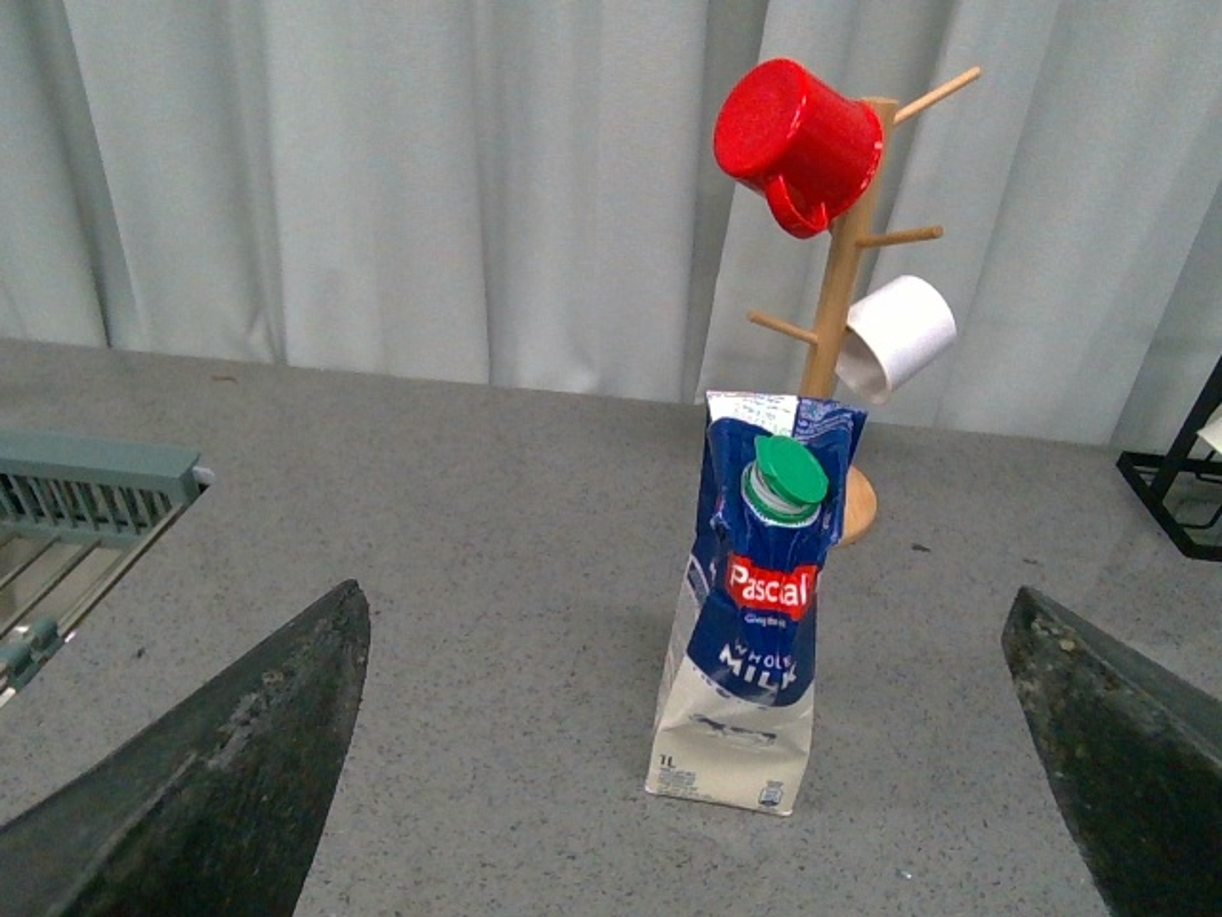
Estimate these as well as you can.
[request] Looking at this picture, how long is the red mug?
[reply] I'd guess 9.1 cm.
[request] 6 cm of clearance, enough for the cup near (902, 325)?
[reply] No
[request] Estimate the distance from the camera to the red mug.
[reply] I'd estimate 39.8 cm.
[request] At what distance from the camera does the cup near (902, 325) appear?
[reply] About 51.6 cm from the camera.
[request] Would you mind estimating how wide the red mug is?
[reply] Approximately 6.4 cm.
